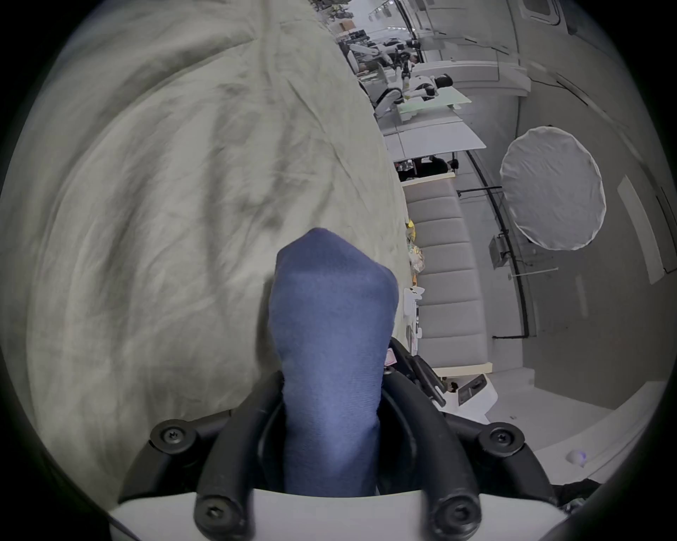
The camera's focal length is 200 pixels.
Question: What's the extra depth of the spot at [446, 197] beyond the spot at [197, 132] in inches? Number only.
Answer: 37.7

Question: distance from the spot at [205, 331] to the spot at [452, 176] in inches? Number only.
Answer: 56.3

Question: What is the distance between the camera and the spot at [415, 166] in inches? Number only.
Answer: 134.9

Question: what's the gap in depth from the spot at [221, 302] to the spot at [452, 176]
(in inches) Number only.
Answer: 38.7

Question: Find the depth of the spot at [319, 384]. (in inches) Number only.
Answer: 2.4

